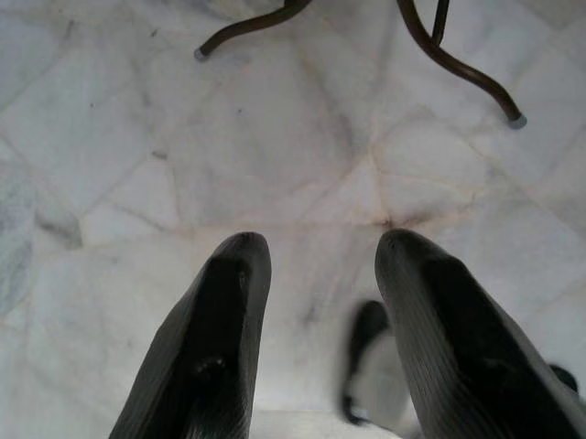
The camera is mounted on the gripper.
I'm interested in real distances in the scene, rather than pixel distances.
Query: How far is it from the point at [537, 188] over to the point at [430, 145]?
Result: 199 millimeters
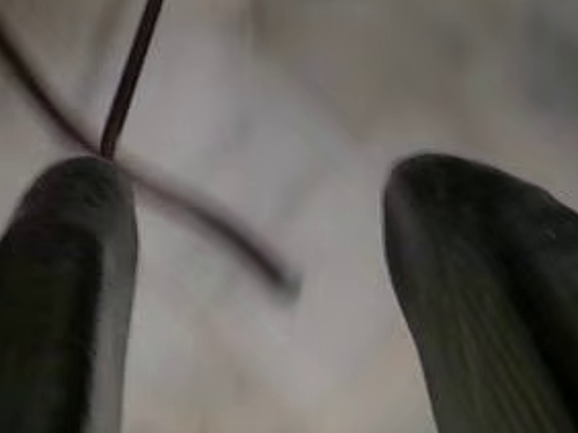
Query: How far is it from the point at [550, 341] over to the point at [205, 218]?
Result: 756 millimeters
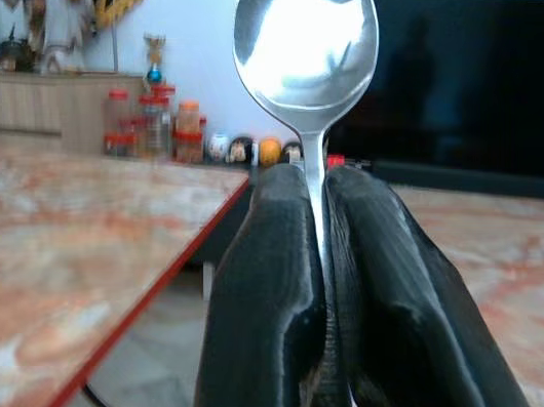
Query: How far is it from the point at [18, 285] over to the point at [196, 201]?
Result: 355 millimeters
